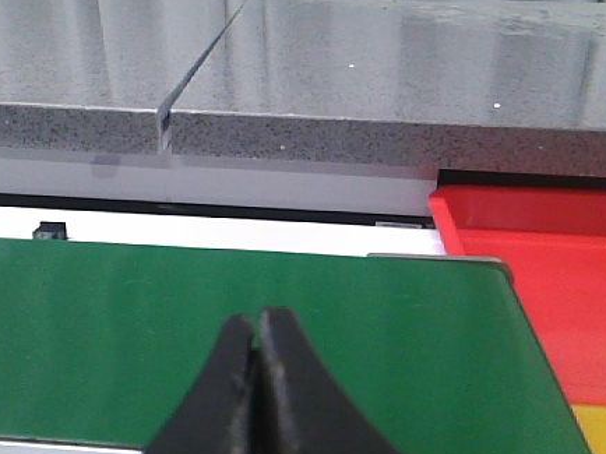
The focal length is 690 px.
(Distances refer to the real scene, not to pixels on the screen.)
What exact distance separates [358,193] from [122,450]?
351 mm

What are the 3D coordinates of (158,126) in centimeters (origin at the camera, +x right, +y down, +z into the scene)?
(-11.4, -7.9, 53.2)

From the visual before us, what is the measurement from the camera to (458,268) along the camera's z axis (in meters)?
0.39

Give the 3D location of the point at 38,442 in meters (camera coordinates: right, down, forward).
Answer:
(-0.100, 0.081, 0.261)

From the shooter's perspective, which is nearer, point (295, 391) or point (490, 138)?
point (295, 391)

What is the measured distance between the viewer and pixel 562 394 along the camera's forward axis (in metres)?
0.30

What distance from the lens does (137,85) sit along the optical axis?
58.2 cm

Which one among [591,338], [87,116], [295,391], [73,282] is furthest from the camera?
[87,116]

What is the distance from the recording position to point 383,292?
0.36 metres

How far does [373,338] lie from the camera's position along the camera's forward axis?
32.8cm

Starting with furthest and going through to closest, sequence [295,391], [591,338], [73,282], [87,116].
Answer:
[87,116] → [591,338] → [73,282] → [295,391]

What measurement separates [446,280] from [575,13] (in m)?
0.76

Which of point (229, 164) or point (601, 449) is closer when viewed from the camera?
point (601, 449)

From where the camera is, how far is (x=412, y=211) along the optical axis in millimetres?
583

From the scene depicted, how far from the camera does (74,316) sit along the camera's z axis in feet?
1.08

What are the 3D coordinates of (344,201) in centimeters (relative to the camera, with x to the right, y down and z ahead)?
(3.4, -2.1, 57.9)

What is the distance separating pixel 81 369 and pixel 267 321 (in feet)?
0.69

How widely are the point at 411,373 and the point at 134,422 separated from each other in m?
0.12

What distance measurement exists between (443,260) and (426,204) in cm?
18.9

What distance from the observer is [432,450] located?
269 mm

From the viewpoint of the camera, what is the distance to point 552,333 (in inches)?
18.29

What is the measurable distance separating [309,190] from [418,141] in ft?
0.33

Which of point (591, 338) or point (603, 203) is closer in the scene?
point (591, 338)
